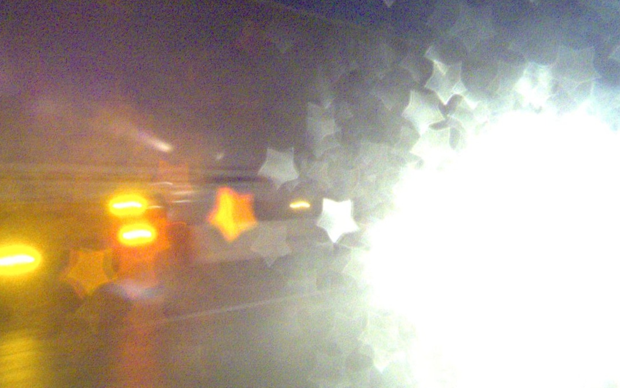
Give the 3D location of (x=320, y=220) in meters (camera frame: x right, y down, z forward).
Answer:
(0.15, 0.40, 9.06)

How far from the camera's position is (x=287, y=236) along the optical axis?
857cm

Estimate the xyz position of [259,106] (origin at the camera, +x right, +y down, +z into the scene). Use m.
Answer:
(-0.74, -1.21, 8.08)

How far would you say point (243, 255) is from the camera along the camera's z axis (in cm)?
800

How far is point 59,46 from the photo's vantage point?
6038 millimetres

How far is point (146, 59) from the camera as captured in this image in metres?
6.84

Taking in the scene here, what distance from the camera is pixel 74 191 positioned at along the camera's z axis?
6256 mm

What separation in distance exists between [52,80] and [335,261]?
5.30 m

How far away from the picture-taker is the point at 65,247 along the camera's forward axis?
6.15 m

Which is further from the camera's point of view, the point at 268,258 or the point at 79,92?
the point at 268,258

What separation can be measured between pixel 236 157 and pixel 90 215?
221 cm

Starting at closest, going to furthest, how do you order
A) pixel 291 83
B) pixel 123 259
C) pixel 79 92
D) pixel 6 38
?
pixel 6 38
pixel 79 92
pixel 123 259
pixel 291 83

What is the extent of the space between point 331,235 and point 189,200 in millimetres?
2770

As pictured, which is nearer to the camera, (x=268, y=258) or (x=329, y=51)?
(x=268, y=258)

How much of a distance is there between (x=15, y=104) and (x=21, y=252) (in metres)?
1.51

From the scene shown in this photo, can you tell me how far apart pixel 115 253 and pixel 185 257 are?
1005mm

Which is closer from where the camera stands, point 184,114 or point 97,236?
point 97,236

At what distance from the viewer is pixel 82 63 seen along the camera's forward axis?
624cm

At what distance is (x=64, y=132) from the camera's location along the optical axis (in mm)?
6128

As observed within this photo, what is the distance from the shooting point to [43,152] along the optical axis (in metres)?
5.99

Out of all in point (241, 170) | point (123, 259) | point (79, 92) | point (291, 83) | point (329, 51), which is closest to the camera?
point (79, 92)

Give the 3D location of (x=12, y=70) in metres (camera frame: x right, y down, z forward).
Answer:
(-3.12, -1.24, 5.72)

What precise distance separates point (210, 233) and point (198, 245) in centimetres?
31
